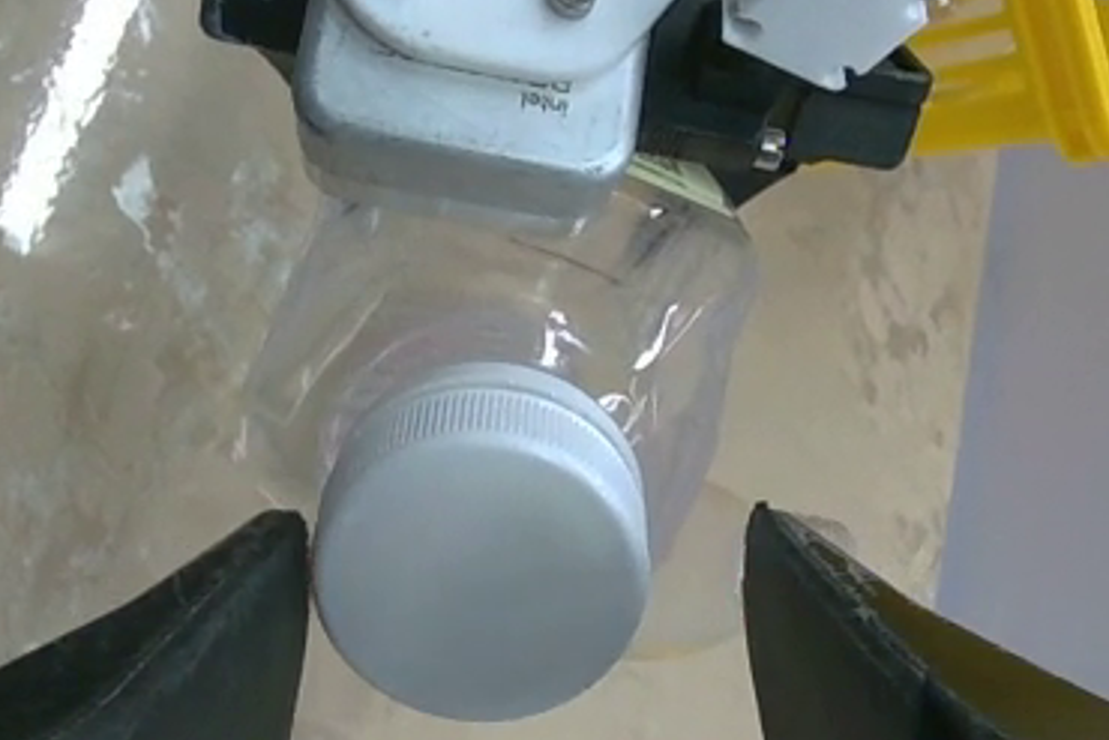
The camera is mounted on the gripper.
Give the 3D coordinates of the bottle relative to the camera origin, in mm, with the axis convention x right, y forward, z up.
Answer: (-5, 134, -1)
